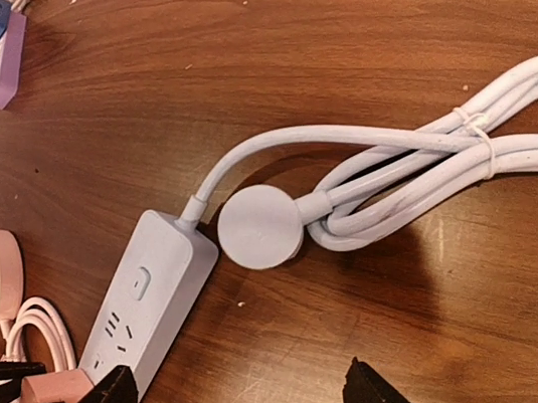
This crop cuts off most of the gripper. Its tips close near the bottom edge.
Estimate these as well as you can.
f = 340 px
Q1. How much further along its pointing direction must the tool tip go to reach the level of the purple power strip? Give it in cm.
A1. Approximately 31.8 centimeters

Q2. In the end effector's frame, what is the left/right and up/down move toward the purple power strip? Give it in cm.
A2. 29.8 centimeters left, 10.2 centimeters up

Q3. Is it a move to the right to line the TCP up with the socket at (168, 260)?
A3. Nope

Q4. Report the depth value at the socket at (168, 260). Give it in cm.
A4. Approximately 16.9 centimeters

